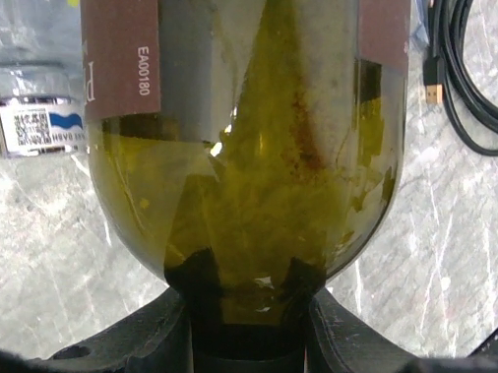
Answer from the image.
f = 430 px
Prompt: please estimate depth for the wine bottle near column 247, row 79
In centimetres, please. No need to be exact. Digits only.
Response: 7

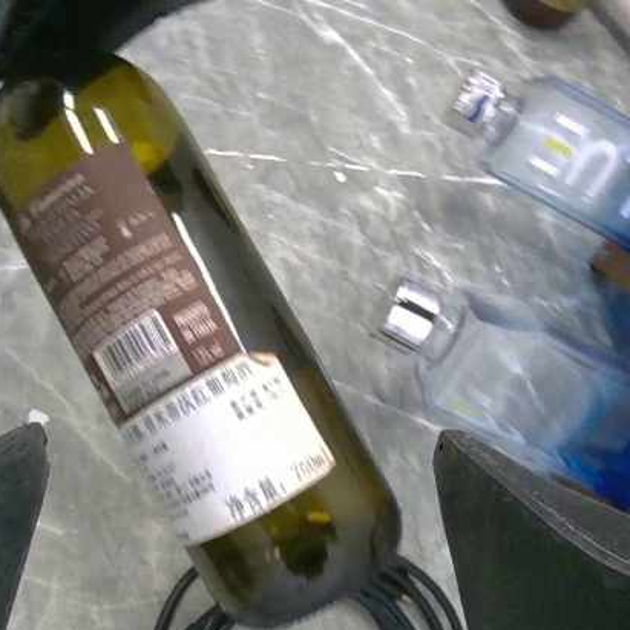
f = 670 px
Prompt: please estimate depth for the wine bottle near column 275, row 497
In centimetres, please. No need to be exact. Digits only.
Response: 20

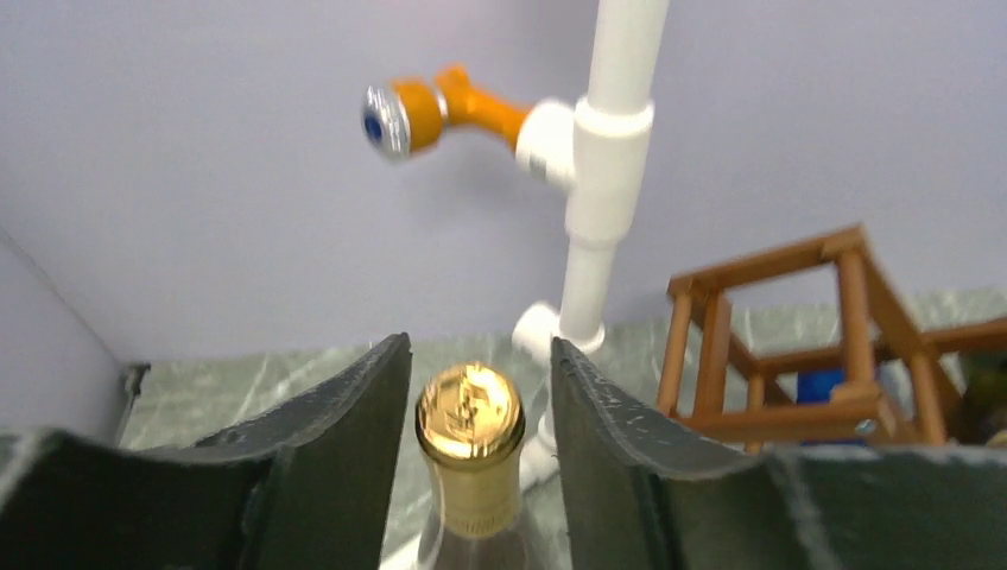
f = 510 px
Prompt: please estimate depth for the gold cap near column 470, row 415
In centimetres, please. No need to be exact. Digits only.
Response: 13

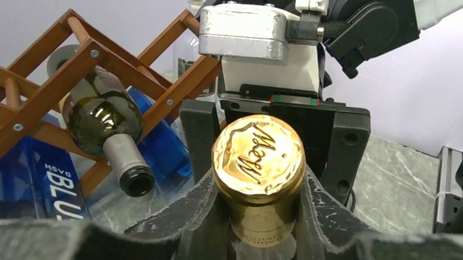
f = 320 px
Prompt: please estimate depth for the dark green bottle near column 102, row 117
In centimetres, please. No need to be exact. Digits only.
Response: 33

